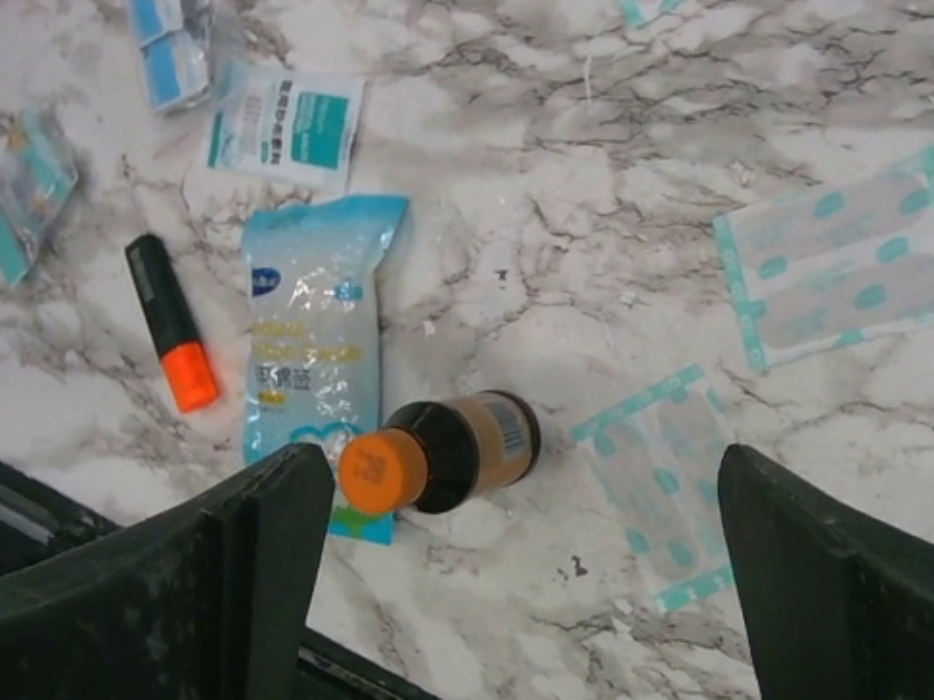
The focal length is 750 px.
Q: lateral offset of the crinkly blue pouch at [311, 255] from the end effector's fingertips. I need it in cm.
=> 10.9 centimetres left
How far is the orange-capped marker at [167, 312] laterally from where the fingertips are? I need it in cm.
=> 20.7 centimetres left
What advance is still needed to bring the fingertips level with the crinkly blue pouch at [311, 255]? I need it in cm.
=> 19.5 centimetres
What's the approach distance from the fingertips to the orange-capped marker at [167, 312]? I need it in cm.
=> 21.2 centimetres
